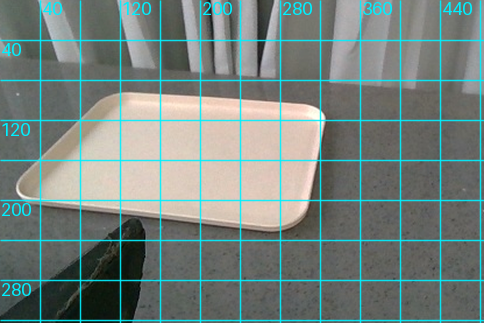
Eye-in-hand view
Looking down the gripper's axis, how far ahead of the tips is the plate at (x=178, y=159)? about 363mm
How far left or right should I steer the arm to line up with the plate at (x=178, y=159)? left by 146mm
